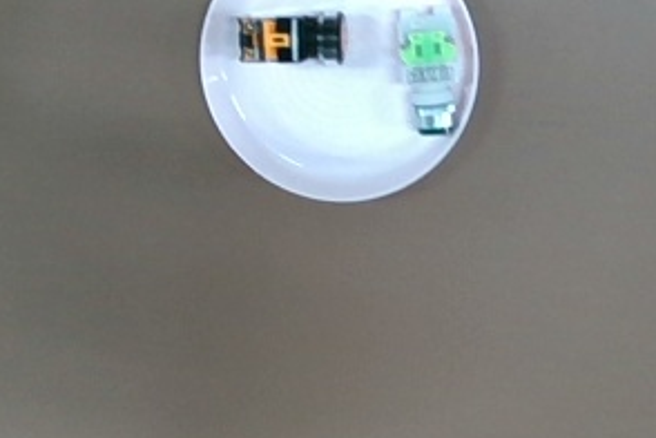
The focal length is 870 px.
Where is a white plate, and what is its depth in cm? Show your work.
Pixel: (326, 130)
Edge pixels: (201, 62), (478, 62)
Size in pixels = 478 - 201 = 277 px
Physical size: about 18.4 cm
Distance = focal length * physical size / size in pixels = 870 * 18.4 / 277 = 57.8 cm
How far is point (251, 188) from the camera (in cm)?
61.4
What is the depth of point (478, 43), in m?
0.576
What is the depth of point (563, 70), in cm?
57.6
